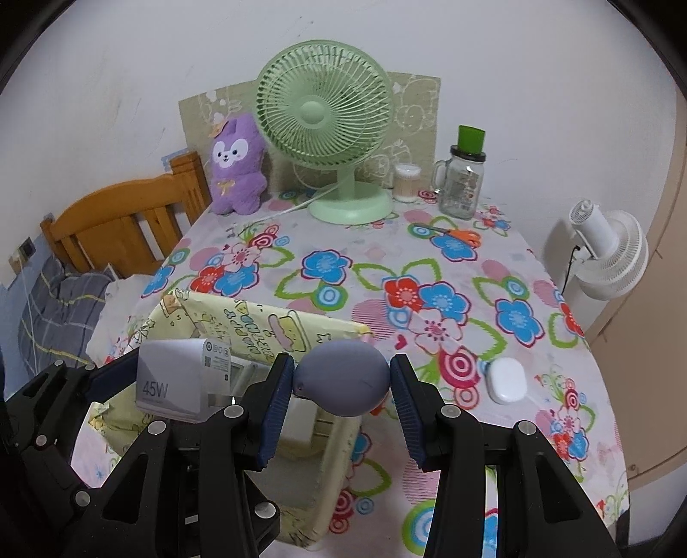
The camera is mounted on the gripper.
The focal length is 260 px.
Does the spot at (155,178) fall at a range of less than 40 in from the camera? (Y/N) Y
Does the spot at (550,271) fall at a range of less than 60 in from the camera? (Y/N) Y
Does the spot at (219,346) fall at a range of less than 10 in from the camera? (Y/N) Y
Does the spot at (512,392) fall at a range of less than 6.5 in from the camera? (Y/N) N
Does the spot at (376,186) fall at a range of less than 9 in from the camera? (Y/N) N
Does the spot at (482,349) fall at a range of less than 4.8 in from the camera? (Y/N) N
